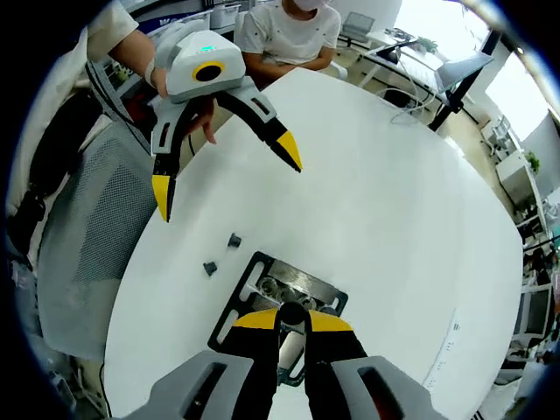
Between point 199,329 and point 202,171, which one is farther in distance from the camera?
point 202,171

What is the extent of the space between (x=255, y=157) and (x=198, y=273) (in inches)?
7.74

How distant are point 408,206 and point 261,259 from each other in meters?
0.258

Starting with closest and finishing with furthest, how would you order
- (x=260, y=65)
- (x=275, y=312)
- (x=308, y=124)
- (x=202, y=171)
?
(x=275, y=312)
(x=202, y=171)
(x=308, y=124)
(x=260, y=65)

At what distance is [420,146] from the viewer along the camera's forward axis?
0.333 metres

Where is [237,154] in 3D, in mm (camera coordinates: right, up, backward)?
(-84, 111, -284)

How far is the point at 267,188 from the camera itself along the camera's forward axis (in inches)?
10.50

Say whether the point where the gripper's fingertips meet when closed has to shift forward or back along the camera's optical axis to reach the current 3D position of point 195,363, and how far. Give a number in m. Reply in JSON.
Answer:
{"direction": "back", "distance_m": 0.081}

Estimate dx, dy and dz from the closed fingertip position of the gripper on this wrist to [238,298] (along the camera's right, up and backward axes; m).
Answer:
(-0.067, -0.035, -0.088)

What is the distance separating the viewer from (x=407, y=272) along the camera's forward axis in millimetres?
239

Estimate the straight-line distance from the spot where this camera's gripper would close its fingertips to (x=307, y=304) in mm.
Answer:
58

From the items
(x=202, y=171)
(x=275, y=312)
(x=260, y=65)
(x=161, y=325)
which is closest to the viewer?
(x=275, y=312)

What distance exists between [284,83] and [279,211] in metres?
0.343

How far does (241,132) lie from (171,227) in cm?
20.2

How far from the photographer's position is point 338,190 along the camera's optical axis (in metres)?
0.274

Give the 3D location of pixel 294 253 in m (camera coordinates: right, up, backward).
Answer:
(0.008, -0.042, -0.240)

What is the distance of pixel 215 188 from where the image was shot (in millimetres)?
262

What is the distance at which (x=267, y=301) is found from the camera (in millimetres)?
177

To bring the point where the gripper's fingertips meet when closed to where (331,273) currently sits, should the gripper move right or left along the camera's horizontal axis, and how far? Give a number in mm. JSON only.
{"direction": "right", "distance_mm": 53}

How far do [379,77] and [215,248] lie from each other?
2.512m

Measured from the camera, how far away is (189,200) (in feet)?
0.830

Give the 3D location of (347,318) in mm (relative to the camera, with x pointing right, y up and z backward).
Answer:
(80, -131, -216)

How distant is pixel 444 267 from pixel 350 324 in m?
0.215

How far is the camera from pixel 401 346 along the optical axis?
20.1cm

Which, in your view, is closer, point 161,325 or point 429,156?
point 161,325

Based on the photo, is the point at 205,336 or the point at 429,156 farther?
the point at 429,156

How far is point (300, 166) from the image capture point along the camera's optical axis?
20.7 centimetres
